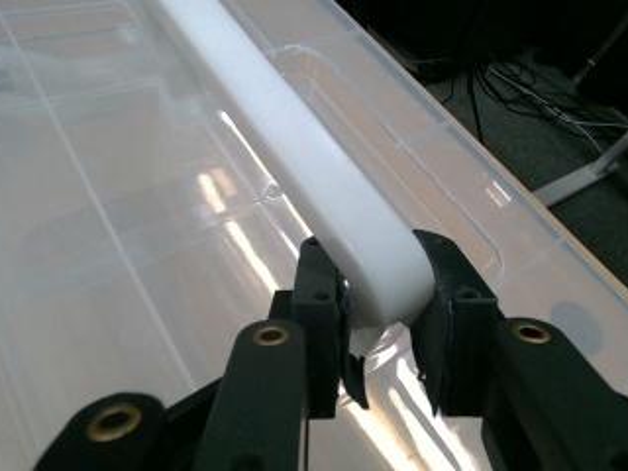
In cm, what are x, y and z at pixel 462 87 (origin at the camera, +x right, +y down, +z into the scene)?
(58.4, -58.4, 164.3)

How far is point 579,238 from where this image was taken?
133.0 centimetres

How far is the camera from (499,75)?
68.21 inches

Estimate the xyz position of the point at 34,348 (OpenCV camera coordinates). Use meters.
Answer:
(-0.158, 0.064, 0.250)

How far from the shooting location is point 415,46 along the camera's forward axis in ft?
5.166

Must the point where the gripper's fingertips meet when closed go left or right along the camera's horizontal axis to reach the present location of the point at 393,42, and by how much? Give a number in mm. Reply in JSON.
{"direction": "right", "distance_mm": 295}

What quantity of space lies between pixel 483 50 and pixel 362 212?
177.7cm

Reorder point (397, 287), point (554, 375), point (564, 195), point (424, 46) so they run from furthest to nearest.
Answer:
point (424, 46) → point (564, 195) → point (397, 287) → point (554, 375)

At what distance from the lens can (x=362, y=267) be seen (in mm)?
86

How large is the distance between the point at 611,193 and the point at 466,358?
1759 millimetres

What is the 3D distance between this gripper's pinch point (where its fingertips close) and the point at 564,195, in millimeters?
1526

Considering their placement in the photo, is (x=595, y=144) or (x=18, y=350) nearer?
(x=18, y=350)

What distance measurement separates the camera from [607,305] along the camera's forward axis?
0.353 meters

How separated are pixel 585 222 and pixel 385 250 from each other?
1566mm

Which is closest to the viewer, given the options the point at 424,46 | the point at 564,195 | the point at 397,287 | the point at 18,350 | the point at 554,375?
the point at 554,375

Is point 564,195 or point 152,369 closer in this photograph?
point 152,369

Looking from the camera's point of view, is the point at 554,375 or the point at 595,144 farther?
the point at 595,144

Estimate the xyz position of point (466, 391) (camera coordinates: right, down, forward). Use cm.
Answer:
(2.8, 2.9, 7.7)

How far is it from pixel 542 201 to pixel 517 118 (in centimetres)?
42.7

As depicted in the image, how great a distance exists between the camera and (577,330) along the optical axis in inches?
13.14

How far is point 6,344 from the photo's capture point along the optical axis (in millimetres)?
249

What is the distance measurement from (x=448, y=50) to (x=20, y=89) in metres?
1.449

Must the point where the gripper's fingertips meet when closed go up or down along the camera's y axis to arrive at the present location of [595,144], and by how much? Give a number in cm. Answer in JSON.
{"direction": "up", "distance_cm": 36.4}

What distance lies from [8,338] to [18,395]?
0.034 meters

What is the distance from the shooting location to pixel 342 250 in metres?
0.089

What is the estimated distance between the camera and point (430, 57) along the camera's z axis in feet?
5.098

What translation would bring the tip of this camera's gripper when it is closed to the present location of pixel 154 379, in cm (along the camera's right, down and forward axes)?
(-10.7, 7.6, 13.9)
